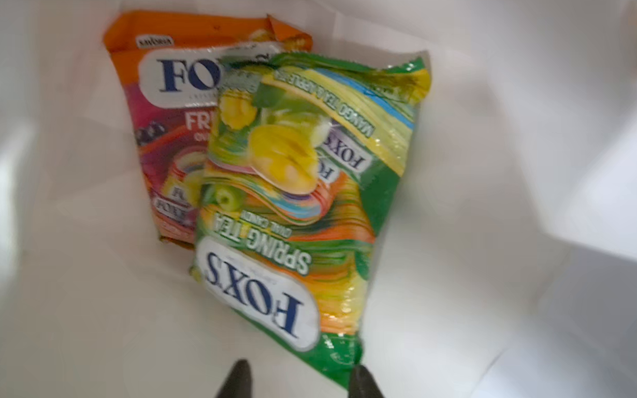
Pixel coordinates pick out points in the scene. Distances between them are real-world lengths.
the point at (x=287, y=271) to the point at (x=602, y=366) dist ... 13cm
sensor-to-point at (x=360, y=352) distance ... 19cm
the point at (x=360, y=352) distance from the point at (x=517, y=298) ... 8cm
the point at (x=602, y=366) depth ... 14cm
camera depth of the point at (x=379, y=139) ... 16cm
sensor-to-point at (x=632, y=333) distance ... 14cm
the point at (x=517, y=298) z-depth ... 16cm
